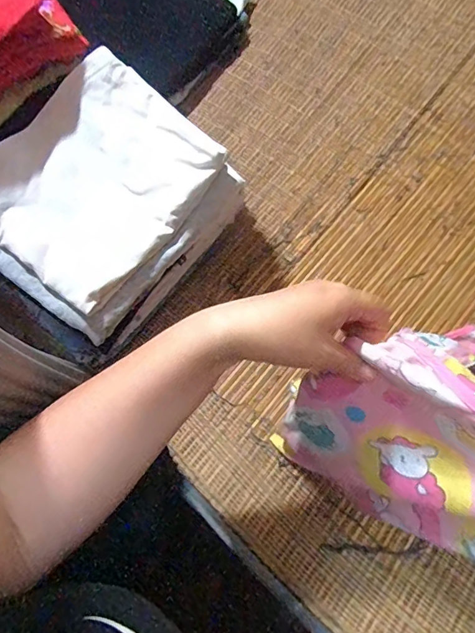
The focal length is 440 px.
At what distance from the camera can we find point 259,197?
57.0cm

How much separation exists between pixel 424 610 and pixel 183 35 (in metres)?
0.736

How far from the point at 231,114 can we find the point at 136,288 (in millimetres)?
334

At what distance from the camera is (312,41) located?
2.039ft

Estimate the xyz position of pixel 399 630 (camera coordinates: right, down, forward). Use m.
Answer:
(0.149, 0.291, 0.433)

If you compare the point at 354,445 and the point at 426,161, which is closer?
the point at 354,445

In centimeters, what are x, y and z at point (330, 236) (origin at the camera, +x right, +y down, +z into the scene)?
(11.8, -10.3, 56.2)

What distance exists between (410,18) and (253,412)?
57.9cm

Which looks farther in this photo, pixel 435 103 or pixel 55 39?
pixel 435 103

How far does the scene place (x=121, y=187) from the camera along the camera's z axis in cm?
41.7

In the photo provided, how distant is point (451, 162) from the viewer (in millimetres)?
576

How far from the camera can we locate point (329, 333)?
311mm

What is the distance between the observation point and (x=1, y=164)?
1.299 feet

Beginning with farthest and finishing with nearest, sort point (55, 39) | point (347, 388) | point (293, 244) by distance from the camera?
point (293, 244) > point (55, 39) > point (347, 388)

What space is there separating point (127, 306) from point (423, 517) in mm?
314

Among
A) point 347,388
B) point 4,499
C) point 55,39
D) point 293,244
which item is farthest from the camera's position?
point 293,244

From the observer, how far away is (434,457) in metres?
0.342

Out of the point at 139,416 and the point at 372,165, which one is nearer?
the point at 139,416

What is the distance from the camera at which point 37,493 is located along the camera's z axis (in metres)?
0.271

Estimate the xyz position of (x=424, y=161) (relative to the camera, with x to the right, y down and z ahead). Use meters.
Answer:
(0.242, -0.203, 0.579)

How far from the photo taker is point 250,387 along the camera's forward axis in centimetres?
50.5

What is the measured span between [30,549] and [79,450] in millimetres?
65

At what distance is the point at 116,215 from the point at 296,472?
32.2 cm
